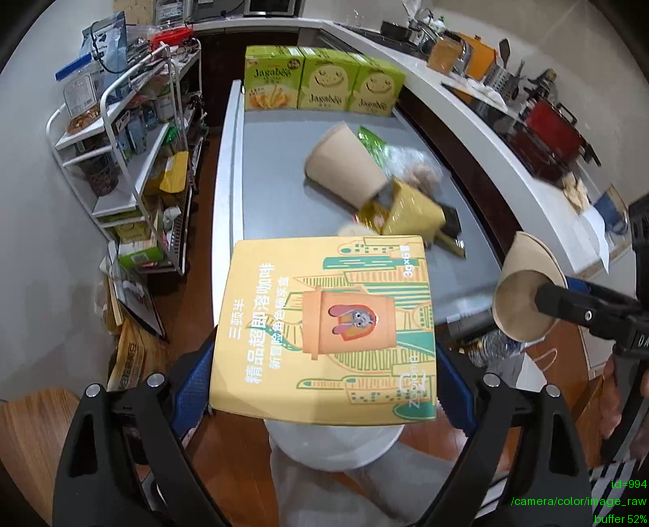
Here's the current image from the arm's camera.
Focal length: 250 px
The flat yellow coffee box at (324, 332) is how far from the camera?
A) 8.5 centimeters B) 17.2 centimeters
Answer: A)
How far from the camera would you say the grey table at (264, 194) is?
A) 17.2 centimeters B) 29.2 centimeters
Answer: B)
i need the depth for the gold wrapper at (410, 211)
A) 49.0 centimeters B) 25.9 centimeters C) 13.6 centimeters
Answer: B)
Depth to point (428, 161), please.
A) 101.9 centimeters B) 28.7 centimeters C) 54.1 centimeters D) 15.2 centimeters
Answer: B)
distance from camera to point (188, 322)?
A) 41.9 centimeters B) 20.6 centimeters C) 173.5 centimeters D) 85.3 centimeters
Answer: D)
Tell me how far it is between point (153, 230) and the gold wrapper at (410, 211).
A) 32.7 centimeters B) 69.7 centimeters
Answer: B)
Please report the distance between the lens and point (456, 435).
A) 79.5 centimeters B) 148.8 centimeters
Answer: A)
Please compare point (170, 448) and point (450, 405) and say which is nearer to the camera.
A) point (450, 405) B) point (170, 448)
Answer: B)
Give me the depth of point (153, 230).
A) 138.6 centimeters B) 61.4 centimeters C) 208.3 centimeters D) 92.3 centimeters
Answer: B)
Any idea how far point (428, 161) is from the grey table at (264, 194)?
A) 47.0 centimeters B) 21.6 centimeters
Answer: B)
